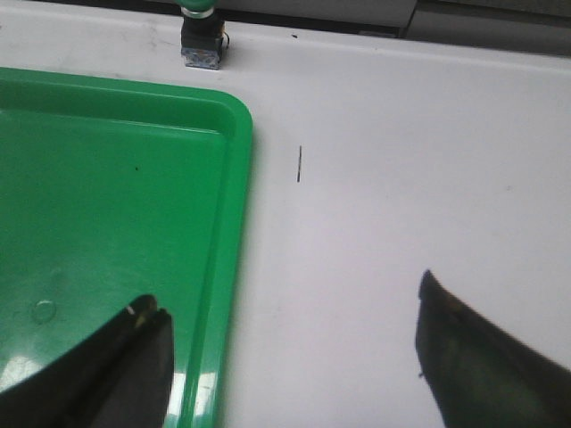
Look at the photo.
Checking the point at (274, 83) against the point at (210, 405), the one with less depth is the point at (210, 405).
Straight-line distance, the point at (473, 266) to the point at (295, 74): 241 millimetres.
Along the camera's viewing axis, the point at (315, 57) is 450 millimetres out.
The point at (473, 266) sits 354 millimetres from the camera.
